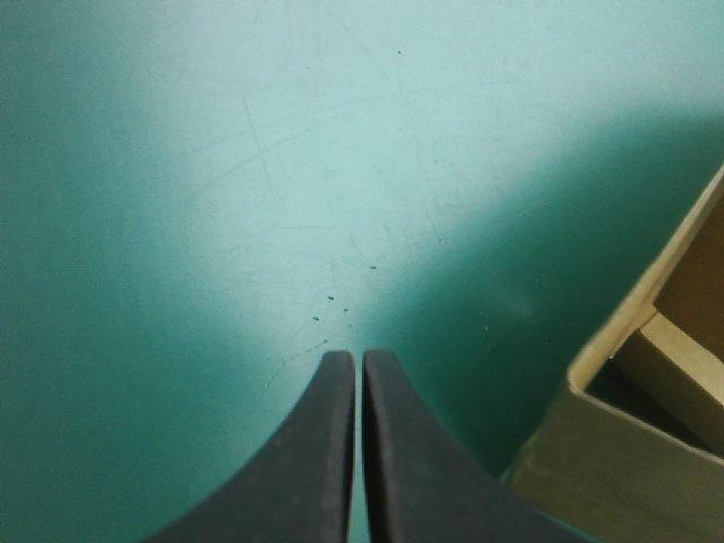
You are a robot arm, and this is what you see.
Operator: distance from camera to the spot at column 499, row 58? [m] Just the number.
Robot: 0.350
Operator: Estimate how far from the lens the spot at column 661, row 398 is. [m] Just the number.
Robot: 0.326
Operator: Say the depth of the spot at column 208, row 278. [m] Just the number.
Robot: 0.291
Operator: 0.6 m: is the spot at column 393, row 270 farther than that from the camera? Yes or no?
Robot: no
